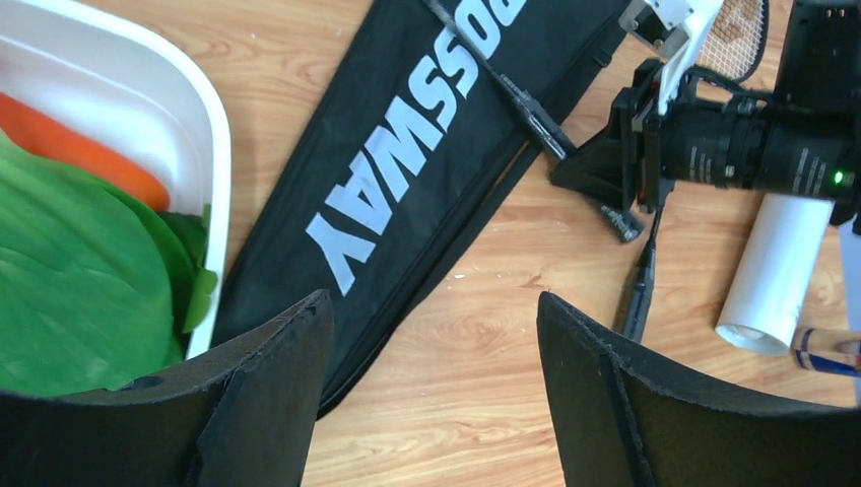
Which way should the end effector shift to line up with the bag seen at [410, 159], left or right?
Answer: I'm going with left.
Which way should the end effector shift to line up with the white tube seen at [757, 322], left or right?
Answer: I'm going with right.
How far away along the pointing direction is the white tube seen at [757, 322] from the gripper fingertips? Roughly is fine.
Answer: Looks like 14cm.
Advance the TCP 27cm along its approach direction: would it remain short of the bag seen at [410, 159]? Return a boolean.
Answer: False
